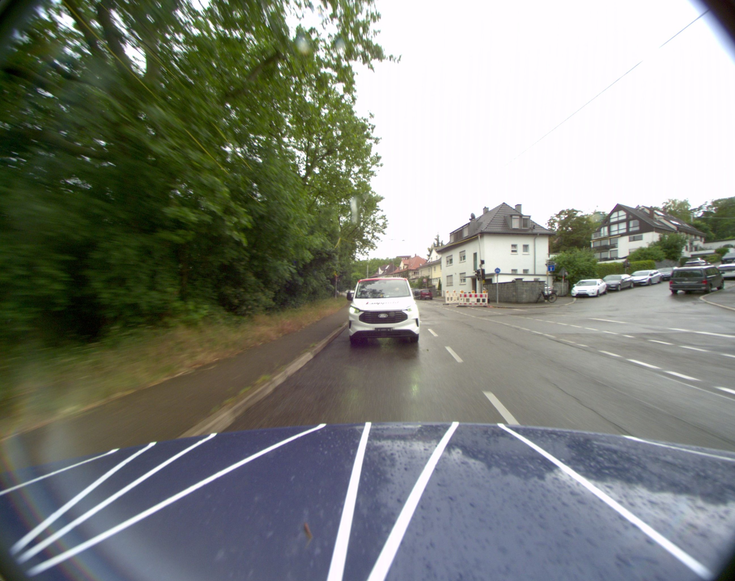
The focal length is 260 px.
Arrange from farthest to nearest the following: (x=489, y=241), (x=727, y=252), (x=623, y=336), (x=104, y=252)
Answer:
(x=727, y=252) → (x=489, y=241) → (x=623, y=336) → (x=104, y=252)

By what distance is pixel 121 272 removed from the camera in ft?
15.6

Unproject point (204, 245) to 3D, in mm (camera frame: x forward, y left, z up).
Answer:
(6389, 4074, 1176)

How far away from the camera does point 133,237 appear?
18.9ft

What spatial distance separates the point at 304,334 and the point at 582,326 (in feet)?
33.8

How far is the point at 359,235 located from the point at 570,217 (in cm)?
7121

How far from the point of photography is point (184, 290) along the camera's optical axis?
22.1 ft

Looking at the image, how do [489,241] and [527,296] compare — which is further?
[489,241]

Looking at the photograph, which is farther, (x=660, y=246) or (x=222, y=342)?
(x=660, y=246)

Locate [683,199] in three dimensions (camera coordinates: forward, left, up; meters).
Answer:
(76.96, -93.70, 27.95)

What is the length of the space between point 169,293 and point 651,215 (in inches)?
3230

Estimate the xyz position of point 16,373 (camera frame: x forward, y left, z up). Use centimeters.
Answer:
(400, 547, -123)

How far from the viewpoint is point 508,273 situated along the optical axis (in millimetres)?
29535

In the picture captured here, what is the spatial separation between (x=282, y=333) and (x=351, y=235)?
28328 millimetres

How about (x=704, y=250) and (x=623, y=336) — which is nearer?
(x=623, y=336)

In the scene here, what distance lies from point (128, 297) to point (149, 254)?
3.00 ft

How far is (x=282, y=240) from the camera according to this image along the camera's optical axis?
26.1ft

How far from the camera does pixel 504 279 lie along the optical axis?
85.3 ft

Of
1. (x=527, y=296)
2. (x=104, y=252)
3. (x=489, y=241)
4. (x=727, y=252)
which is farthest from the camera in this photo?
(x=727, y=252)

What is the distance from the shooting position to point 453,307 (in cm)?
2136

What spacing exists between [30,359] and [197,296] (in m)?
2.95

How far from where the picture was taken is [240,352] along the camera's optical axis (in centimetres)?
580

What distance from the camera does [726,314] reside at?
11508mm
